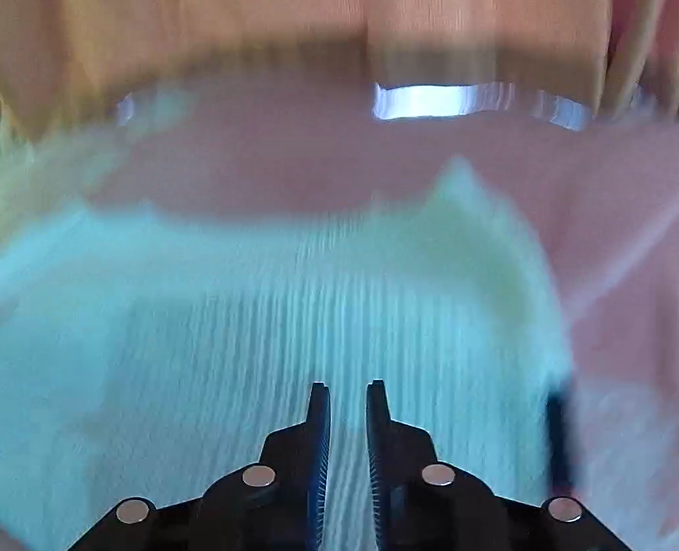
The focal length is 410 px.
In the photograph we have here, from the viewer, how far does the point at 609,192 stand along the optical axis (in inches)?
10.31

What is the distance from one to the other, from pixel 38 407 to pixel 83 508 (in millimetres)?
75

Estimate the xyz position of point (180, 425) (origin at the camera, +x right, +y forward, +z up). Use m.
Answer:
(-0.078, 0.180, -0.073)

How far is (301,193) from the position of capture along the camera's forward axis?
317 mm

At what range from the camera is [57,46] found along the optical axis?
43.9cm

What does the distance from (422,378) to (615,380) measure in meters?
0.104

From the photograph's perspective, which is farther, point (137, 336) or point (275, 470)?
point (137, 336)

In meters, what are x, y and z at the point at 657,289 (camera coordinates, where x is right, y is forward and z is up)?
(0.196, 0.197, -0.007)

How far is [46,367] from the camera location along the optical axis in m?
0.209

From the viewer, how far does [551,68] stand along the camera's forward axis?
340mm

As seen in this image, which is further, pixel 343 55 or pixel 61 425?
pixel 343 55

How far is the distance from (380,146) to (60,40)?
528 millimetres

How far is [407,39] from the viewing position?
0.366 m

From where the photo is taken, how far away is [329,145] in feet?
1.148

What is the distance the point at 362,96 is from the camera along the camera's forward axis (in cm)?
39.6

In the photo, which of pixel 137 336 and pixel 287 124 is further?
pixel 287 124

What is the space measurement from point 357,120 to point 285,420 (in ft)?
0.948

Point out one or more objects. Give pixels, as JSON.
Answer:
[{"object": "dark trim strip", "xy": [557, 440]}]
